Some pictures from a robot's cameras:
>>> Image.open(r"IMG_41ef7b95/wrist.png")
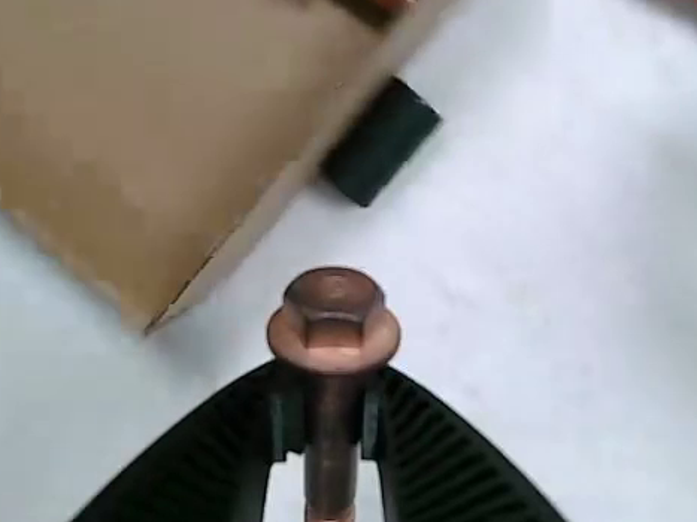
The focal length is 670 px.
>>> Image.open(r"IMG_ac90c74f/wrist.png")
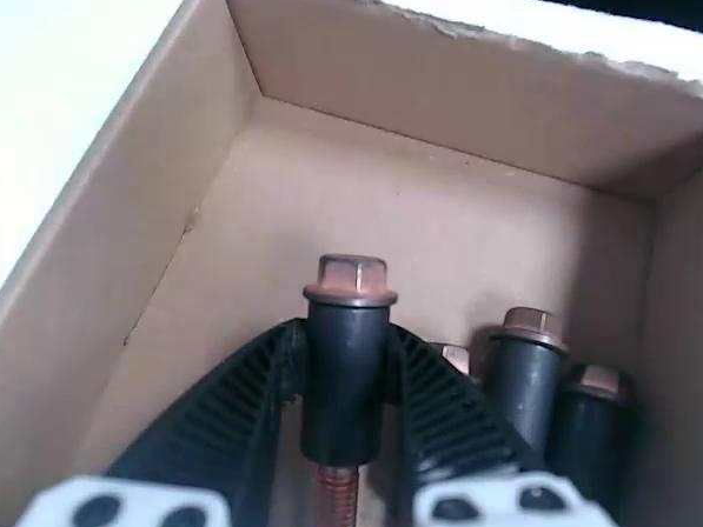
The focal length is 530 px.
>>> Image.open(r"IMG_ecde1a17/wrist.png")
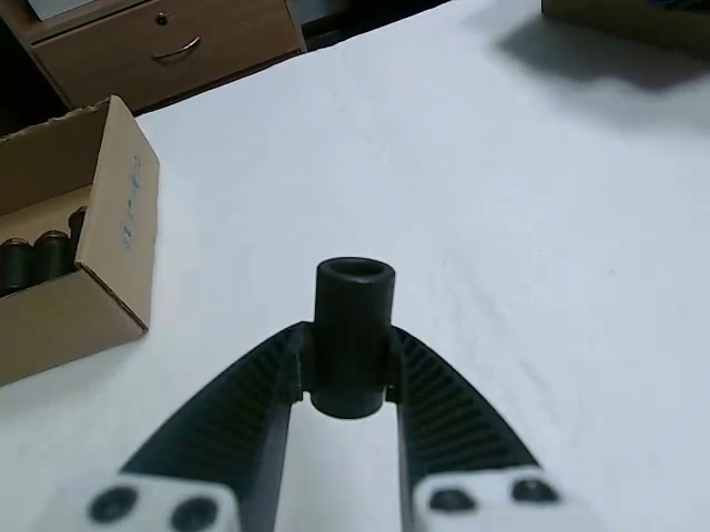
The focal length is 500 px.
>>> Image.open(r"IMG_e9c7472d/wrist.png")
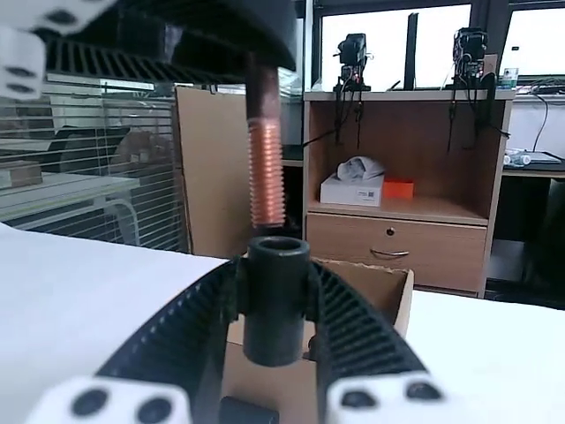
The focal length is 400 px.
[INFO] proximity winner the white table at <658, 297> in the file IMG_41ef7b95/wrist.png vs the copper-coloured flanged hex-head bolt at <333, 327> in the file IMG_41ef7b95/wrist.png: the copper-coloured flanged hex-head bolt
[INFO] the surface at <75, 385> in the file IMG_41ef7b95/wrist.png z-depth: 24.4 centimetres
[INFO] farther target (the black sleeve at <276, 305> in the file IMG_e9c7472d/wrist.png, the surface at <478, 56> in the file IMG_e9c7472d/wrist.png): the surface at <478, 56> in the file IMG_e9c7472d/wrist.png
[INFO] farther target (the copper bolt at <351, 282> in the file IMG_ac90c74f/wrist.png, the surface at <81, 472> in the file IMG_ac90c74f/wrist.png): the surface at <81, 472> in the file IMG_ac90c74f/wrist.png
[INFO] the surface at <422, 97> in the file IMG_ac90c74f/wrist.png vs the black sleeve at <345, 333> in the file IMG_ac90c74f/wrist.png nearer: the black sleeve at <345, 333> in the file IMG_ac90c74f/wrist.png
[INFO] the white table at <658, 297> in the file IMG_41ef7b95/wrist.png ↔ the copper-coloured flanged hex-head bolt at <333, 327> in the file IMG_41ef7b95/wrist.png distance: 13.1 centimetres
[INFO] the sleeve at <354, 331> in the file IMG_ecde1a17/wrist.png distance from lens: 12.5 centimetres
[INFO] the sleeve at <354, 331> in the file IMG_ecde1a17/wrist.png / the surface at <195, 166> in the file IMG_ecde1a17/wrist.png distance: 25.3 centimetres
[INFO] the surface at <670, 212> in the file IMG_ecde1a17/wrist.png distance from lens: 22.3 centimetres
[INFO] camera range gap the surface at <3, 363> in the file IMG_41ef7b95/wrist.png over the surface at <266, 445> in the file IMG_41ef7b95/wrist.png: 13.6 centimetres
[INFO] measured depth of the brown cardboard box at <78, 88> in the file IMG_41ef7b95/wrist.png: 22.0 centimetres
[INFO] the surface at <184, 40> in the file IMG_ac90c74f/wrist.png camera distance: 14.9 centimetres
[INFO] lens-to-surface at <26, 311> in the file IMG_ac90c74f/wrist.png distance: 12.4 centimetres
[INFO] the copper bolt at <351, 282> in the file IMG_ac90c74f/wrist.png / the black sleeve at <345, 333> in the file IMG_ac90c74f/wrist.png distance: 1.2 centimetres
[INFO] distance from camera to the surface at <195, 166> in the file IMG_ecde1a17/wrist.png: 33.6 centimetres
